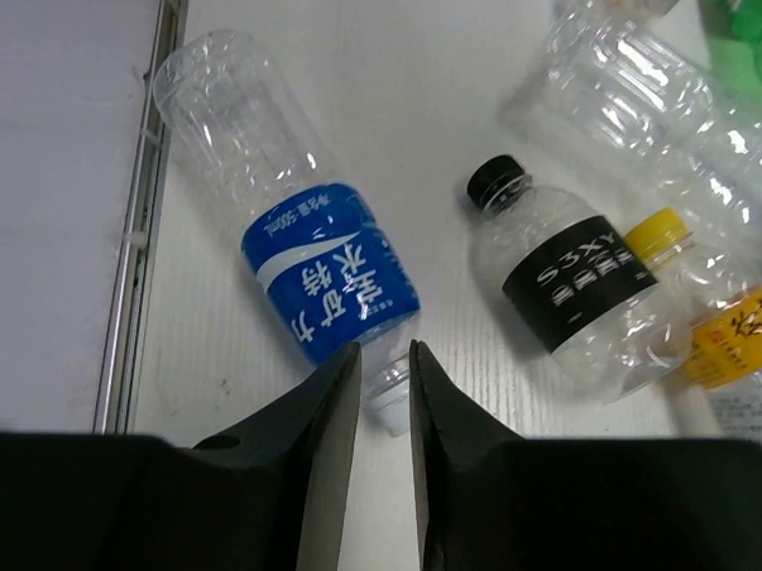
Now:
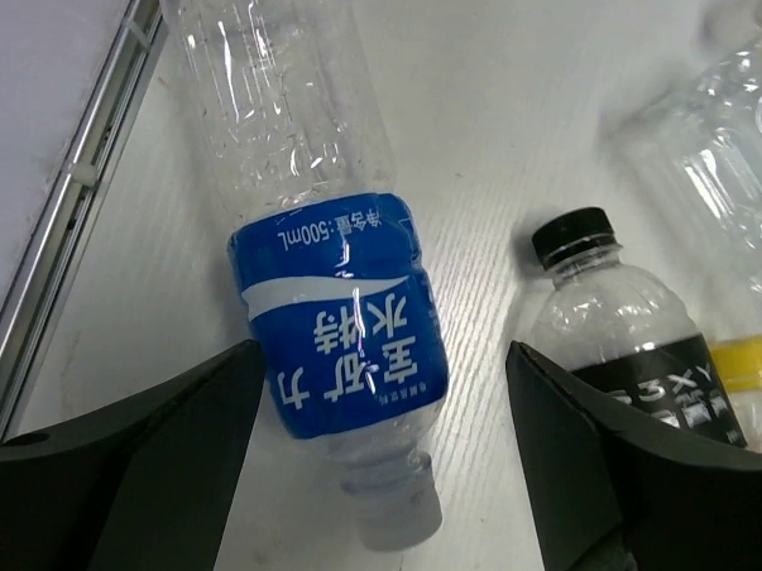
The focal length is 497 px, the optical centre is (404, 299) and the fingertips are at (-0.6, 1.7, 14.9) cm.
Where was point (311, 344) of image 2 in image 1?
[303, 293]
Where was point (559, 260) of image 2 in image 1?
[489, 198]
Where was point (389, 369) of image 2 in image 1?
[360, 294]
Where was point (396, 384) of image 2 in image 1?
[367, 303]
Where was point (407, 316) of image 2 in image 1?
[365, 257]
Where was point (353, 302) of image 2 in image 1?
[323, 256]
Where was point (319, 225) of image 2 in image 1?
[287, 214]
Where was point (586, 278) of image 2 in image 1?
[510, 203]
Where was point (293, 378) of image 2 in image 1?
[300, 320]
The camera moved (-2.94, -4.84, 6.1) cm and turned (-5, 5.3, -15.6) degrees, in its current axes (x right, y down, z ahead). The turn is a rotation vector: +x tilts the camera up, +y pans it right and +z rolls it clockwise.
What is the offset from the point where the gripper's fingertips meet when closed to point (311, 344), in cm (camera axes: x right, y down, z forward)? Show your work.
In image 1: (303, 293)
Lens distortion: small
Without the rotation = (303, 293) rotated by (5, -5.3, 15.6) degrees = (265, 215)
Disparity in y = 215 - 344 = -129 px
Pixels from centre = 215 - 299 = -84 px
Depth = (focal length * move down - pixels from centre * move ahead) / disparity = (497 * (-4.84) - (-84) * 6.1) / (-129) = (-2405.48 - (-512.4)) / (-129) = -1893.08 / (-129) = 14.7 cm
Right of the camera = (x - centre x) * depth / focal length = (311 - 404) * 14.7 / 497 = -2.8 cm
Down from the camera = (y - centre y) * depth / focal length = (344 - 299) * 14.7 / 497 = 1.3 cm
Offset = (right, down, depth) - fingertips = (-2.8, 1.3, 14.7) - (-0.6, 1.7, 14.9) = (-2.2, -0.4, -0.2) cm
Is that point where the fingertips would close? maybe
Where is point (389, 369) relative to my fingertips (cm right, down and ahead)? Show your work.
In image 1: (360, 294)
Lens distortion: small
Without the rotation = (360, 294) rotated by (5, -5.3, 15.6) degrees = (322, 232)
Disparity in y = 232 - 369 = -137 px
Pixels from centre = 232 - 299 = -67 px
Depth = (focal length * move down - pixels from centre * move ahead) / disparity = (497 * (-4.84) - (-67) * 6.1) / (-137) = (-2405.48 - (-408.7)) / (-137) = -1996.78 / (-137) = 14.6 cm
Right of the camera = (x - centre x) * depth / focal length = (389 - 404) * 14.6 / 497 = -0.4 cm
Down from the camera = (y - centre y) * depth / focal length = (369 - 299) * 14.6 / 497 = 2.1 cm
Offset = (right, down, depth) - fingertips = (-0.4, 2.1, 14.6) - (-0.6, 1.7, 14.9) = (0.2, 0.4, -0.3) cm
Is that point where the fingertips would close? yes
